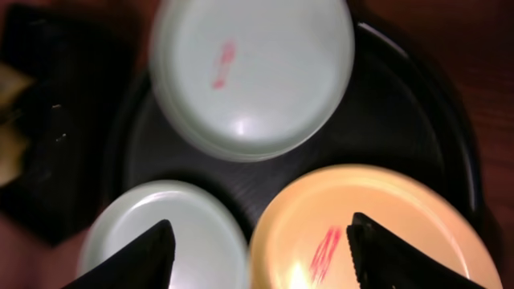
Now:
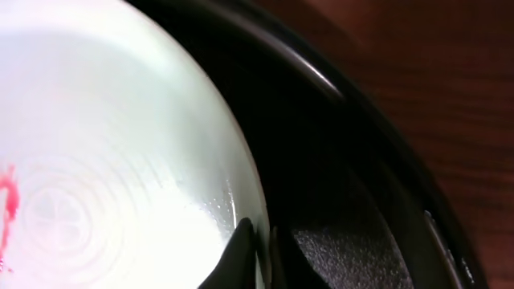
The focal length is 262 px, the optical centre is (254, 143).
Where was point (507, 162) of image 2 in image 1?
[490, 97]
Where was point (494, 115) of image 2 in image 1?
[484, 76]
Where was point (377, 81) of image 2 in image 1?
[429, 59]
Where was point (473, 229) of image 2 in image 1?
[472, 128]
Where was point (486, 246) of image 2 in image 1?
[478, 136]
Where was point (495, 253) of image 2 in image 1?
[482, 140]
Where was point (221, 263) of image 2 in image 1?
on the gripper
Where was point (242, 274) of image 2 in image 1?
on the gripper
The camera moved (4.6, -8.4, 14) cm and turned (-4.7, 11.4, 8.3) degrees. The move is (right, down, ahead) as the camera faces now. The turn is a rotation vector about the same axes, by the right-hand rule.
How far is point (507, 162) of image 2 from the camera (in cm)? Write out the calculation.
Match in image 1: (490, 97)
Lens distortion: small
Without the rotation = (490, 97) rotated by (4.7, -11.4, -8.3) degrees = (404, 56)
Shift in y = 56 - 162 = -106 px
Pixels from centre = 56 - 143 = -87 px
Depth = (focal length · move down - pixels from centre · move ahead) / shift = (262 · (-8.4) - (-87) · 14) / (-106) = (-2200.8 - (-1218)) / (-106) = -982.8 / (-106) = 9.3 cm
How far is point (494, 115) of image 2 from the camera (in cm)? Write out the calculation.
Match in image 1: (484, 76)
Lens distortion: small
Without the rotation = (484, 76) rotated by (4.7, -11.4, -8.3) degrees = (398, 37)
Shift in x = 398 - 494 = -96 px
Pixels from centre = 398 - 254 = 144 px
Depth = (focal length · move right - pixels from centre · move ahead) / shift = (262 · 4.6 - 144 · 14) / (-96) = (1205.2 - 2016) / (-96) = -810.8 / (-96) = 8.4 cm
